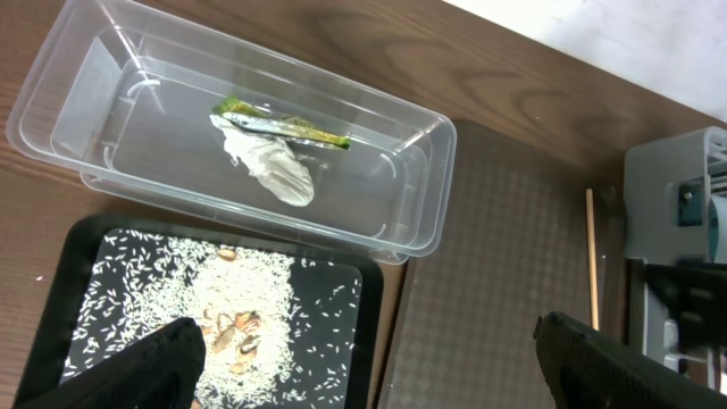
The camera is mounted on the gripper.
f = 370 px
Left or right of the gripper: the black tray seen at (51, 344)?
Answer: Left.
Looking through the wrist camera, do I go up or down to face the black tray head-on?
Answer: Down.
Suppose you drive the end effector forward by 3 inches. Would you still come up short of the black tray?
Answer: Yes.
